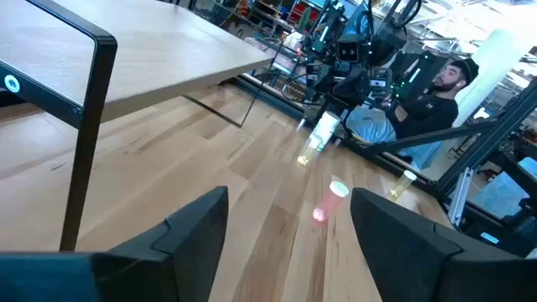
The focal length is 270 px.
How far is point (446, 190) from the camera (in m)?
0.712
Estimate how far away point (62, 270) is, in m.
0.034
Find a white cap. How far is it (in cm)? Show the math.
Pixel: (338, 188)
Edges: (332, 182), (346, 196)
Apparent span = sqrt((346 - 332)^2 + (196 - 182)^2) = 20 px
True span ≈ 2.7 cm
Depth = focal length * true span / apparent span = 270 * 2.7 / 20 = 36.5 cm
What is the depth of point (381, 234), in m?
0.084
